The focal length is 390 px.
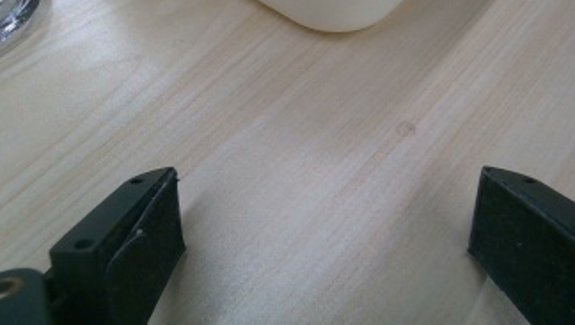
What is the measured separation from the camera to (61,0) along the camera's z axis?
152 mm

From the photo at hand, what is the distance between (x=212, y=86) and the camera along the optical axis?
0.131 metres

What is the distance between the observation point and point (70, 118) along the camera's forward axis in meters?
0.125

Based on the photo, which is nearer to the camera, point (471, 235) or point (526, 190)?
point (526, 190)

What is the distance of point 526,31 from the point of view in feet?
0.474

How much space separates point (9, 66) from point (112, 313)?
118 mm

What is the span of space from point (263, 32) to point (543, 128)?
0.101 metres

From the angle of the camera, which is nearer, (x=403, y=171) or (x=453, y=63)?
(x=403, y=171)

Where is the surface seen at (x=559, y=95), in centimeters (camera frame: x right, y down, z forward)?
(9.2, -2.3, 12.9)

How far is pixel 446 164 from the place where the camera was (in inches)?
4.56

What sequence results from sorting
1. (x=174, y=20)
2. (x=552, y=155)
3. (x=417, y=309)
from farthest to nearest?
(x=174, y=20), (x=552, y=155), (x=417, y=309)

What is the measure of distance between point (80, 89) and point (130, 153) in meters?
0.033

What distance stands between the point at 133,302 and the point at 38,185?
0.218 feet

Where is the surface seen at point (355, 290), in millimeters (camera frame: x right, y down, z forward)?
(17, 33, 98)

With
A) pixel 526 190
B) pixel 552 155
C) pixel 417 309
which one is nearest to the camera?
pixel 526 190

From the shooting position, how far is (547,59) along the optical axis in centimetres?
13.8

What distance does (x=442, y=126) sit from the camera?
123mm

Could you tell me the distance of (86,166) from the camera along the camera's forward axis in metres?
0.116

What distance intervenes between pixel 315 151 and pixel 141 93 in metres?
0.062

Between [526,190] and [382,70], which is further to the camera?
[382,70]

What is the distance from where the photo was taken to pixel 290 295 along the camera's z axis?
97 mm

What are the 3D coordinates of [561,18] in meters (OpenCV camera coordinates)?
(0.106, -0.056, 0.148)
